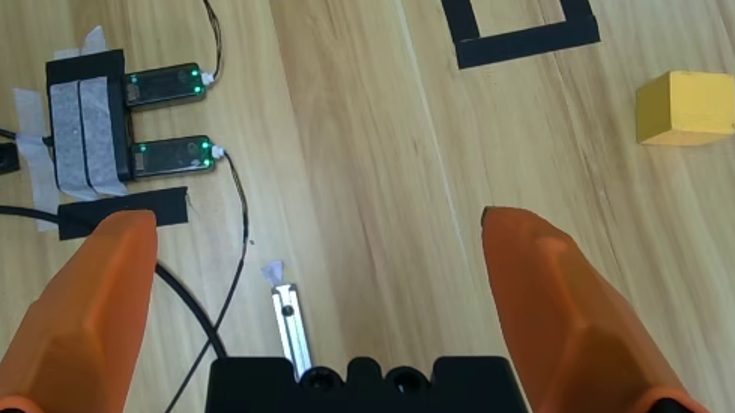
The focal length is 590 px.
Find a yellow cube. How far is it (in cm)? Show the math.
Position in the image: (683, 108)
Edges: (686, 72), (686, 144)
Apparent size = 144 - 72 = 72 px
Actual size ≈ 4.7 cm
Depth = focal length * actual size / apparent size = 590 * 4.7 / 72 = 38.5 cm
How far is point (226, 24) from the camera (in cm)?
41.8
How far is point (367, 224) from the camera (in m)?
0.395
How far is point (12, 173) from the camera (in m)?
0.404
